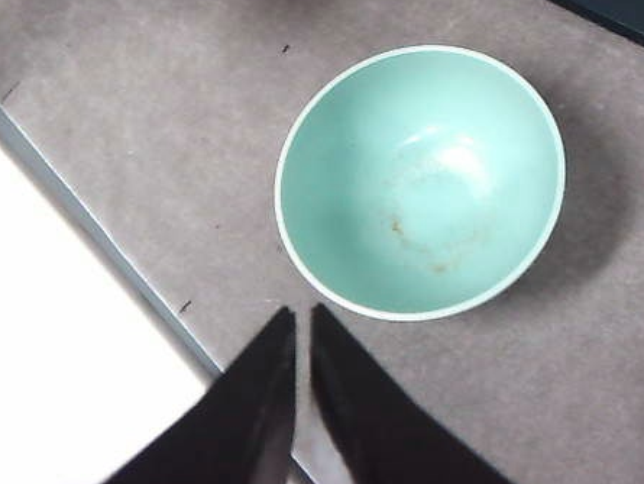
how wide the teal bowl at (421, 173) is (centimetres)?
12.0
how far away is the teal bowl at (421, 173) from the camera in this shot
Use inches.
12.8
